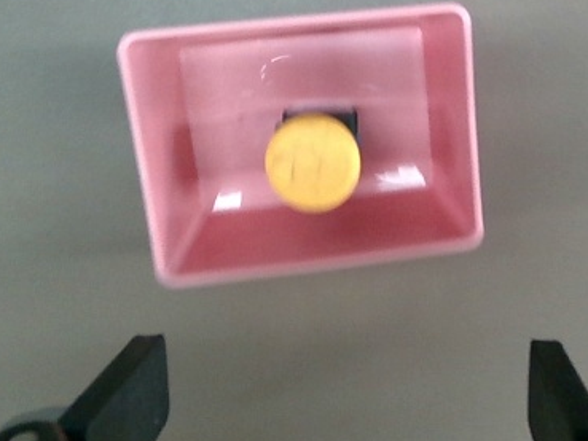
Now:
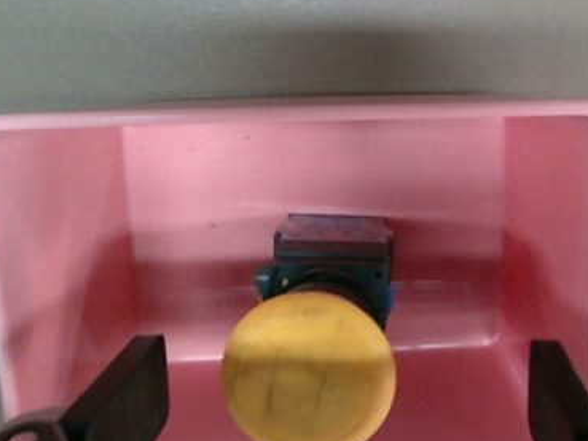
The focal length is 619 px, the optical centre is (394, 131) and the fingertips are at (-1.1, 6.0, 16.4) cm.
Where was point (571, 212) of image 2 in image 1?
[453, 75]
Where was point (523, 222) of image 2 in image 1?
[435, 95]
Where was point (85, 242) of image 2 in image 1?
[170, 121]
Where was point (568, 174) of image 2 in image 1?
[449, 53]
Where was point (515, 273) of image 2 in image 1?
[435, 131]
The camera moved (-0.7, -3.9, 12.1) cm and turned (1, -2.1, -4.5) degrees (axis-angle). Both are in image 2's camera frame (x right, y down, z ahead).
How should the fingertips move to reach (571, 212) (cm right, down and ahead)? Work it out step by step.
Match in image 1: (453, 75)
Lens distortion: small
Corrected for the turn = (453, 75) rotated by (-1, 2.1, 4.5) degrees = (480, 91)
Parallax in y = 91 - 212 = -121 px
Pixels from centre = 91 - 131 = -40 px
Depth = (focal length * move down - pixels from centre * move ahead) / parallax = (619 * (-3.9) - (-40) * 12.1) / (-121) = (-2414.1 - (-484)) / (-121) = -1930.1 / (-121) = 16.0 cm
Right of the camera = (x - centre x) * depth / focal length = (571 - 394) * 16.0 / 619 = 4.6 cm
Down from the camera = (y - centre y) * depth / focal length = (212 - 131) * 16.0 / 619 = 2.1 cm
Offset = (right, down, depth) - fingertips = (4.6, 2.1, 16.0) - (-1.1, 6.0, 16.4) = (5.7, -3.9, -0.4) cm
Between the fingers? no
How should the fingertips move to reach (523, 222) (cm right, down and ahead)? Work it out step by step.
Match in image 1: (435, 95)
Lens distortion: small
Corrected for the turn = (435, 95) rotated by (-1, 2.1, 4.5) degrees = (460, 110)
Parallax in y = 110 - 222 = -112 px
Pixels from centre = 110 - 131 = -21 px
Depth = (focal length * move down - pixels from centre * move ahead) / parallax = (619 * (-3.9) - (-21) * 12.1) / (-112) = (-2414.1 - (-254.1)) / (-112) = -2160 / (-112) = 19.3 cm
Right of the camera = (x - centre x) * depth / focal length = (523 - 394) * 19.3 / 619 = 4.0 cm
Down from the camera = (y - centre y) * depth / focal length = (222 - 131) * 19.3 / 619 = 2.8 cm
Offset = (right, down, depth) - fingertips = (4.0, 2.8, 19.3) - (-1.1, 6.0, 16.4) = (5.1, -3.2, 2.9) cm
Between the fingers? no
